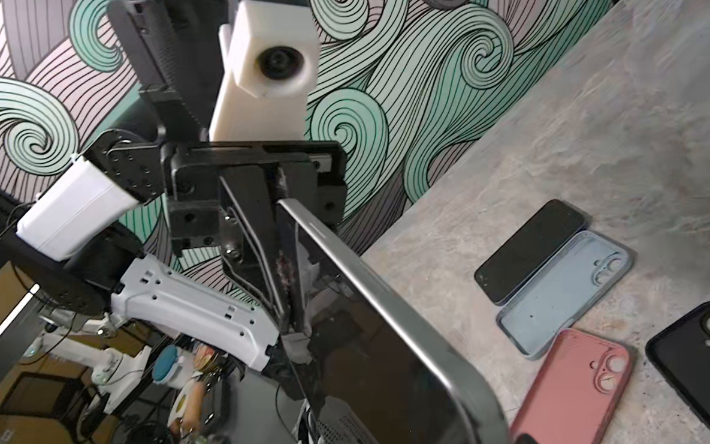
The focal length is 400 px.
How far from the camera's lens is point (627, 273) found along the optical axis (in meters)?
0.411

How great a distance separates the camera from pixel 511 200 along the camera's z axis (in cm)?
60.2

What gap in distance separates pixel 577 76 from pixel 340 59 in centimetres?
40.5

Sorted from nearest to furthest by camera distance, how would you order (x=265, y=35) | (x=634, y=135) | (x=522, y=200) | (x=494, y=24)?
1. (x=265, y=35)
2. (x=634, y=135)
3. (x=522, y=200)
4. (x=494, y=24)

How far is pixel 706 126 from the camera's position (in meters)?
0.446

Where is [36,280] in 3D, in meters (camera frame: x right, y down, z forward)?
(-0.345, 0.060, 0.449)

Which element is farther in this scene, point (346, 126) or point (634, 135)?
point (346, 126)

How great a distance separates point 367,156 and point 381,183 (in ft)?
0.202

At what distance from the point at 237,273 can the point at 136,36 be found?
0.524 ft

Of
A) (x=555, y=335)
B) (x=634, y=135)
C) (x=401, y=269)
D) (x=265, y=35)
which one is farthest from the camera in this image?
(x=401, y=269)

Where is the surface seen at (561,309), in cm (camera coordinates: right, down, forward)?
(22.7, 9.0, 43.6)

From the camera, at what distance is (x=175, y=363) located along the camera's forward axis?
1015mm

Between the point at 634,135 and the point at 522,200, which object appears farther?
the point at 522,200

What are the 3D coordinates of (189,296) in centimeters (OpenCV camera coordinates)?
(-20.3, 8.6, 50.5)

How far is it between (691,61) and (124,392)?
1.552 m

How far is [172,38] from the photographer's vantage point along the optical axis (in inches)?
9.56

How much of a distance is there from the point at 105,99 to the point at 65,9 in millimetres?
126

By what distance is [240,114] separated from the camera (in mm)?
203

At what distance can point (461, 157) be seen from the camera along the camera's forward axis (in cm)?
77.5

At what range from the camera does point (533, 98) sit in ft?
2.373

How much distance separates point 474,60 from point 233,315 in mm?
604

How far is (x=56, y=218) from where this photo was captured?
0.393 m

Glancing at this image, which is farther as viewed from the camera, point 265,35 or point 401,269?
point 401,269
